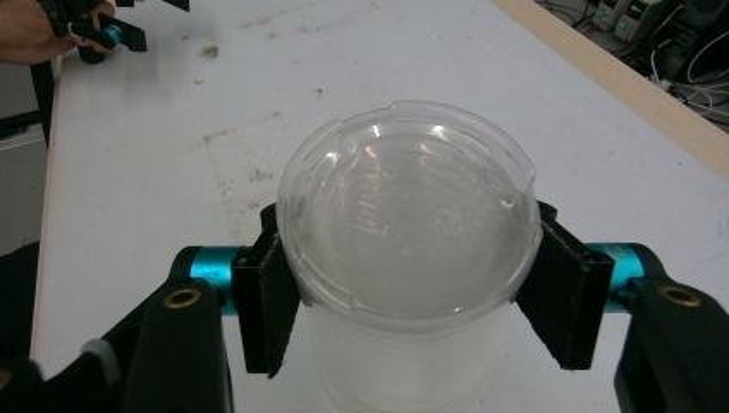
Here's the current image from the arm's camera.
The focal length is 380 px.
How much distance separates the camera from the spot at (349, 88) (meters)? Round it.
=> It's 0.38 meters away.
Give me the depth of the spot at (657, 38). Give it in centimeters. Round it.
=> Around 127 centimeters.
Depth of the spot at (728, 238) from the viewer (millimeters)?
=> 256 millimeters.
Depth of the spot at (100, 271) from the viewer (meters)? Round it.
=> Estimated at 0.28 meters.
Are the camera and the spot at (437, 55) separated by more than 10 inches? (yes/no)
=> Yes
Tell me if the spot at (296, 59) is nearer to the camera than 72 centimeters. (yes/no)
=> Yes
